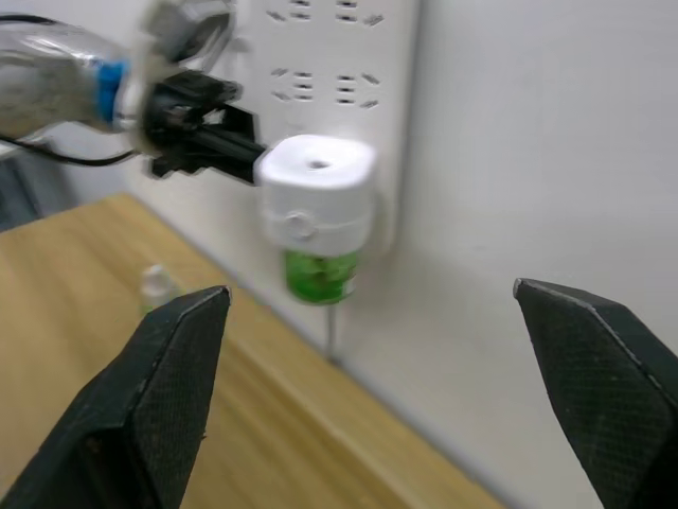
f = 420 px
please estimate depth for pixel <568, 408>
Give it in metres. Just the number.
0.081

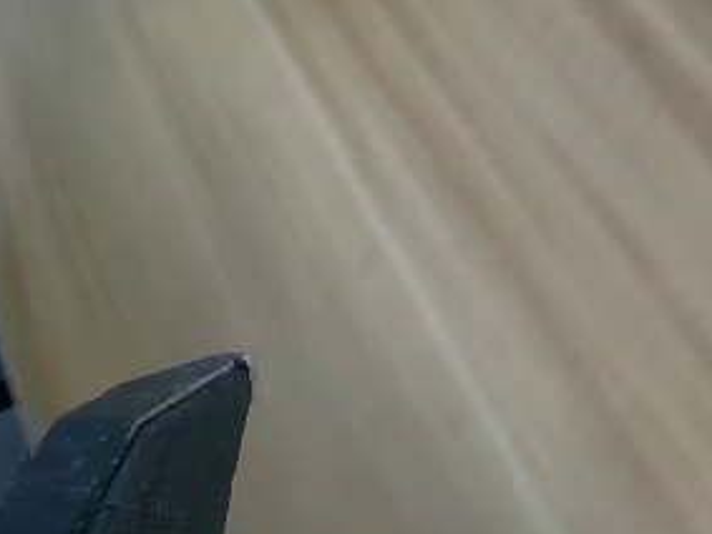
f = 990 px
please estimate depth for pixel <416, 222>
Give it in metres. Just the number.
0.260

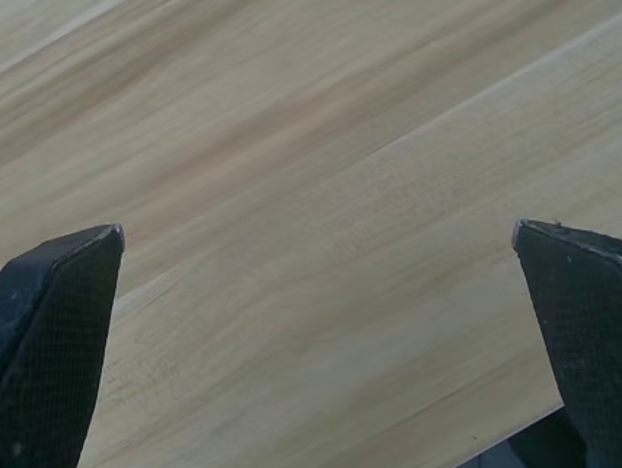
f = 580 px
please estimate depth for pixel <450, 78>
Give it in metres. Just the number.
0.237

